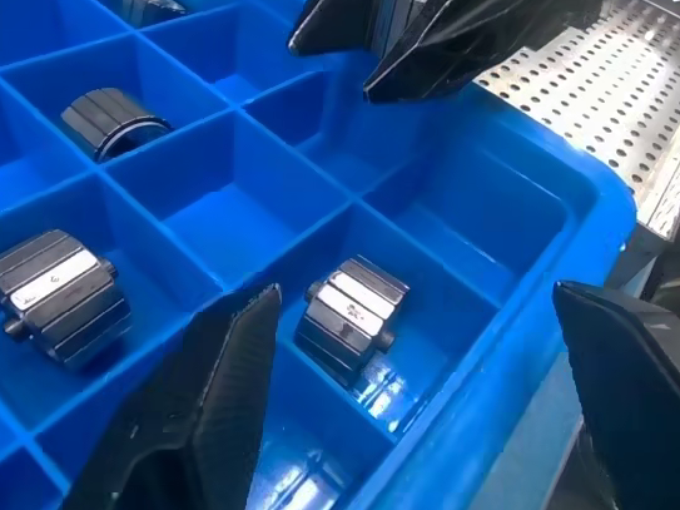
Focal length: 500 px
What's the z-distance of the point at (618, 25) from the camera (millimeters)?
468
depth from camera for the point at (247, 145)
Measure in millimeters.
180
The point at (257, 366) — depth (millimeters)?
88
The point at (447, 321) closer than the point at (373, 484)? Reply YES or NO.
NO.
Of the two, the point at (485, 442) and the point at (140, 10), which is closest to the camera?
point at (485, 442)
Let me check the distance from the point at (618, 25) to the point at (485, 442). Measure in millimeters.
516
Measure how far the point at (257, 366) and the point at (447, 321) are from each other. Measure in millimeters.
87
